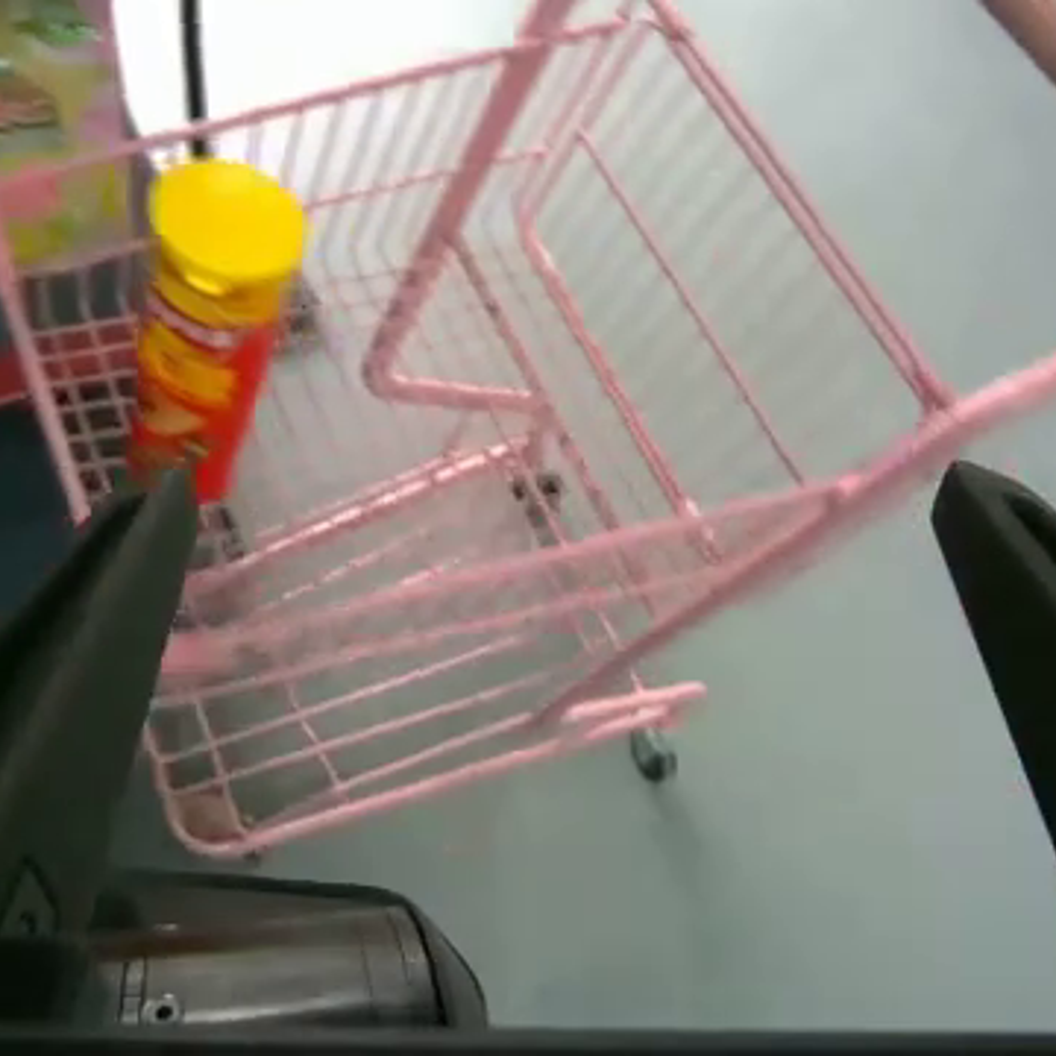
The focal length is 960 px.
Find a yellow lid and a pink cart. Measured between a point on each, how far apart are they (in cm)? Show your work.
Yellow lid: pixel (227, 215), depth ≈ 41.7 cm
Pink cart: pixel (655, 353), depth ≈ 159.5 cm
Gap in the image plane ≈ 42.2 cm
Depth gap = 159.5 − 41.7 = 117.8 cm
Straight-line distance = √(gap in the image plane² + depth gap²) = √(42.2² + 117.8²) = 125.1 cm
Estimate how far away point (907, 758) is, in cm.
128.6
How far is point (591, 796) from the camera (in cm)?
116.3
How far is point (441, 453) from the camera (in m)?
1.22
